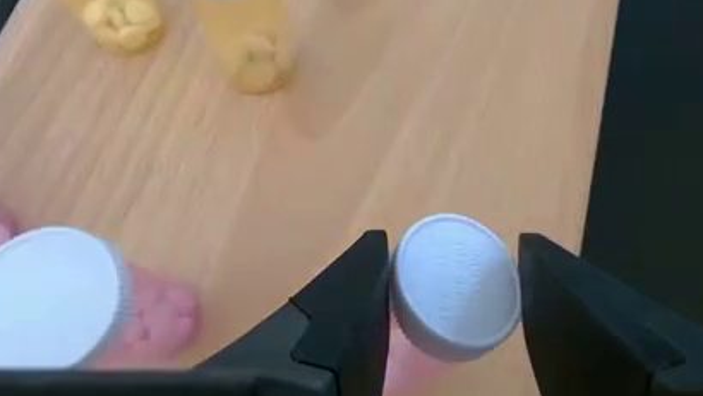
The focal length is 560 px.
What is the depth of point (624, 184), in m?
0.186
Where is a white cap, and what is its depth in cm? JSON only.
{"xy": [456, 278], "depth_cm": 9.8}
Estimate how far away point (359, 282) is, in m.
0.083
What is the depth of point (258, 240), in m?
0.165
